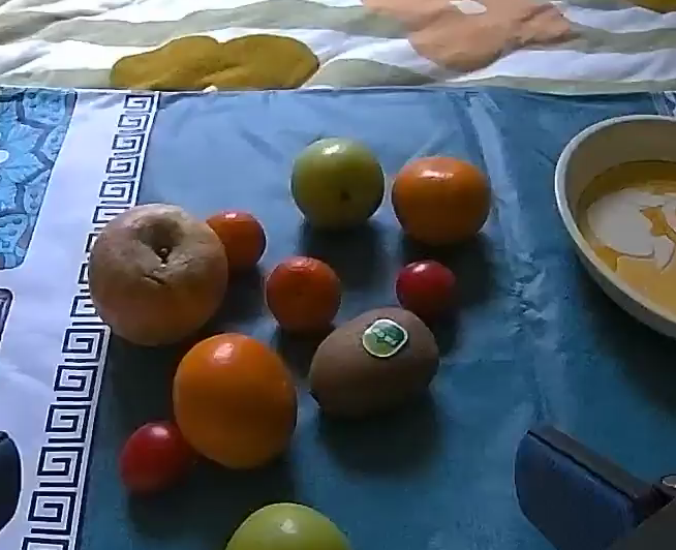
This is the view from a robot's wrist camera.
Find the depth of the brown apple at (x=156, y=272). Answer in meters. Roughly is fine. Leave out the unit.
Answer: 0.36
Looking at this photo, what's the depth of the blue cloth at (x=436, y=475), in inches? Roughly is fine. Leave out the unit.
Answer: 14
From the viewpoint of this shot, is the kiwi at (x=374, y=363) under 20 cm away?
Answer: No.
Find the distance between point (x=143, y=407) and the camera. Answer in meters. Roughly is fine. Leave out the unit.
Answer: 0.37
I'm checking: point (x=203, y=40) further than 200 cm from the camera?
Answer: No.
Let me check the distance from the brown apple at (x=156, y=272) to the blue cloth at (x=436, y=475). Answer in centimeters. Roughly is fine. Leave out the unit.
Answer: 16
